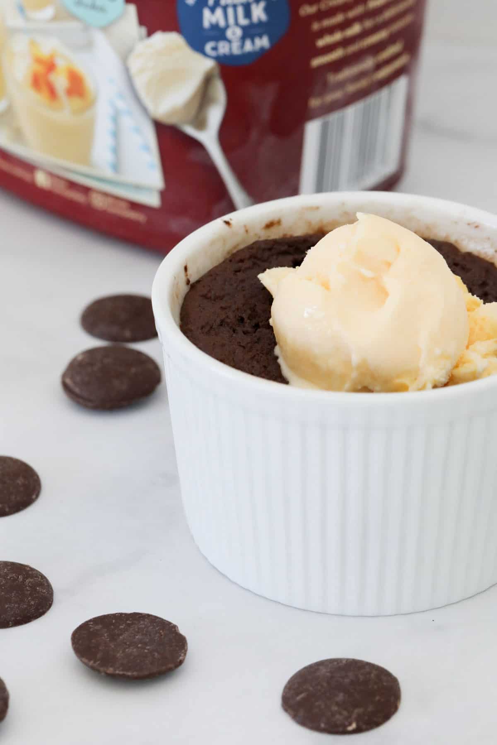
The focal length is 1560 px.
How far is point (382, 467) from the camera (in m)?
0.33
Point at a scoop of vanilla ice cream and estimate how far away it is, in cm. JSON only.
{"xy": [368, 312], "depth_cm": 33.6}
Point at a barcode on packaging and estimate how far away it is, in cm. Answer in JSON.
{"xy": [355, 142], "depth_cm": 46.1}
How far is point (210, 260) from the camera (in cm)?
37.3
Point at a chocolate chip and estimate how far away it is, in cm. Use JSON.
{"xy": [341, 696], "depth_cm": 32.1}
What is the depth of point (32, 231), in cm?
50.2
